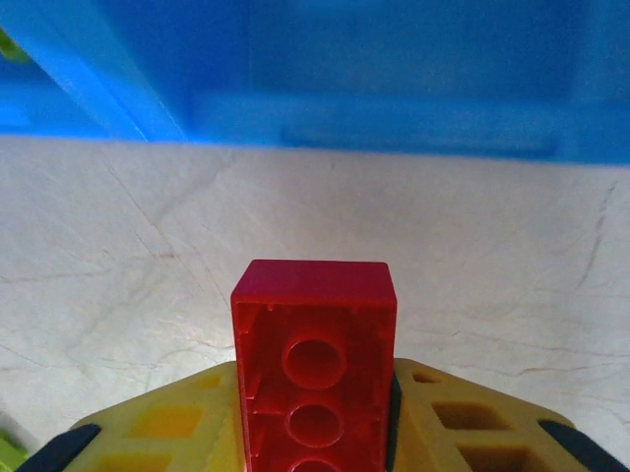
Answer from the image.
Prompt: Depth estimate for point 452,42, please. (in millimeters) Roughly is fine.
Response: 146

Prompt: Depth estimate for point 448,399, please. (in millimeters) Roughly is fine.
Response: 70

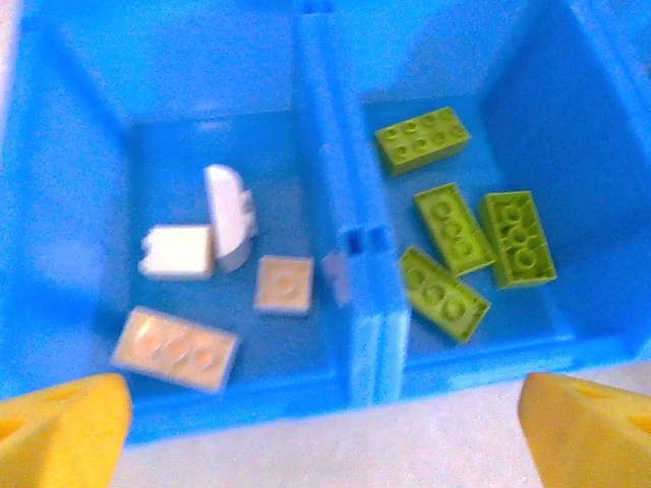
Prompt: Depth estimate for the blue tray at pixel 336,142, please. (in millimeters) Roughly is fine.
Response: 181

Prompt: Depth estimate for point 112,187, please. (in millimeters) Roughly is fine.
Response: 266

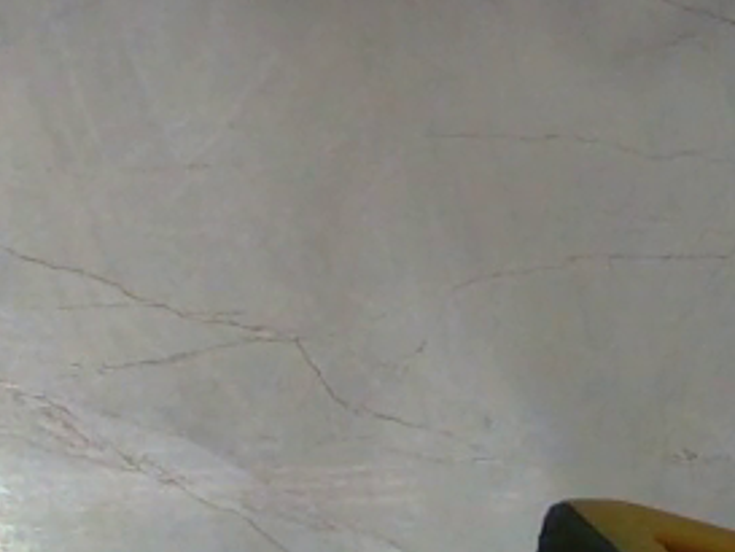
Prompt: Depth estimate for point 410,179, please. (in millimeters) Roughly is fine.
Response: 200

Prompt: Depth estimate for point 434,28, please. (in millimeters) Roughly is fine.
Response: 194

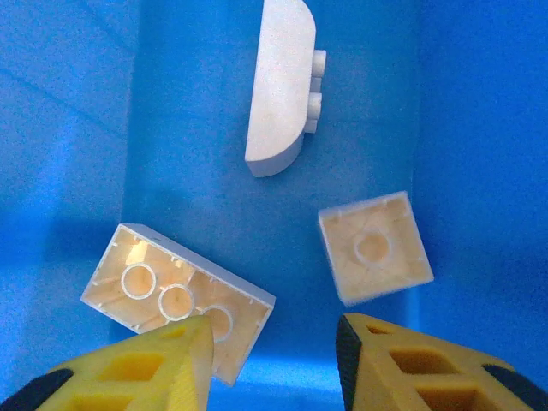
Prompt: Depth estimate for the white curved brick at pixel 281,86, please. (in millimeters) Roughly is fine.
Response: 116

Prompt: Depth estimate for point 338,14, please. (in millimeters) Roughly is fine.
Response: 148

